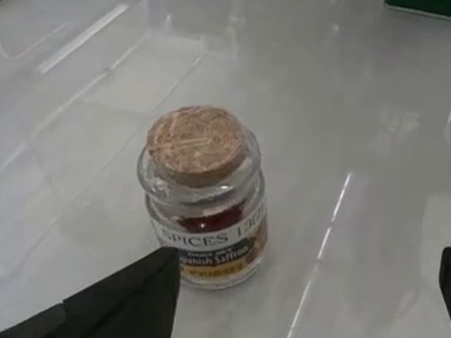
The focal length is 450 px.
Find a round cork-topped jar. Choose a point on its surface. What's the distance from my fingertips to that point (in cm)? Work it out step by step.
Where the fingertips would meet: pixel (312, 265), depth ≈ 11.0 cm
Round cork-topped jar: pixel (202, 178), depth ≈ 12.7 cm
Forward = object depth − fingertip depth = 12.7 − 11.0 = 1.7 cm
Right of the fingertips ≈ -3.0 cm
Down from the fingertips ≈ -2.2 cm
Straight-line distance = √(forward² + right² + down²) = √(1.7² + (-3.0)² + (-2.2)²) = 4.1 cm
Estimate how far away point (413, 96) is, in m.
0.254
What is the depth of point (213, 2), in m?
0.342
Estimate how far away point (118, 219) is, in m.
0.195
